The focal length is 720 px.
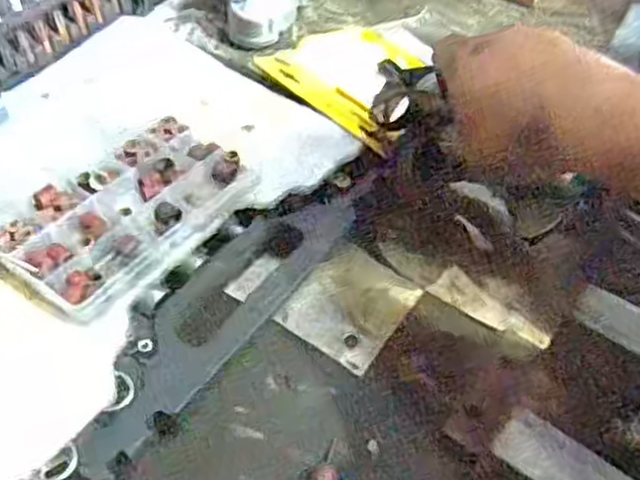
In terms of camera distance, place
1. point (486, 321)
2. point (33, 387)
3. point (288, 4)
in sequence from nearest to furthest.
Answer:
point (33, 387) < point (486, 321) < point (288, 4)

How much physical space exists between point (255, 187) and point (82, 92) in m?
0.172

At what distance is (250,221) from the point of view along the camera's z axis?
518 millimetres

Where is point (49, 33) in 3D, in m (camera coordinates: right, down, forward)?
(-0.227, -0.174, 0.610)

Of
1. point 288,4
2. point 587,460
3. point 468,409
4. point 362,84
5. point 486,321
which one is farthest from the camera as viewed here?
point 288,4

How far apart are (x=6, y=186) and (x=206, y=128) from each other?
149 millimetres

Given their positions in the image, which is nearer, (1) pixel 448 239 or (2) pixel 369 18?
(1) pixel 448 239

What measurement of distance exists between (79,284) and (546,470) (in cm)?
28.4

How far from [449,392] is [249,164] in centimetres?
21.4

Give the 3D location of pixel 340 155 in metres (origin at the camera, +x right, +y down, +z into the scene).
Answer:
(0.016, -0.064, 0.548)

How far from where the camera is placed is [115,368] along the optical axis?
1.393 feet

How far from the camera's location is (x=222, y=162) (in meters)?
0.513

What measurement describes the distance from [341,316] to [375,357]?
0.038 metres

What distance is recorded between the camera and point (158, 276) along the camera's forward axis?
461mm

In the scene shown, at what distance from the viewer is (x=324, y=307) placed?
0.514m

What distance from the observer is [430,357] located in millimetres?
497

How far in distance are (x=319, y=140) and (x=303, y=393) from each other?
0.197 m

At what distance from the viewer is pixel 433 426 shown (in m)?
0.459

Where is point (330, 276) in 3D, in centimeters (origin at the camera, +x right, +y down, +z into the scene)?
(0.8, 2.7, 53.2)

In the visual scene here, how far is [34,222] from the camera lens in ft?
1.537

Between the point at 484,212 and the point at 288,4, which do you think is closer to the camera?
the point at 484,212

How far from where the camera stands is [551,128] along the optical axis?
0.352 metres

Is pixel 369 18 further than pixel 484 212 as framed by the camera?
Yes
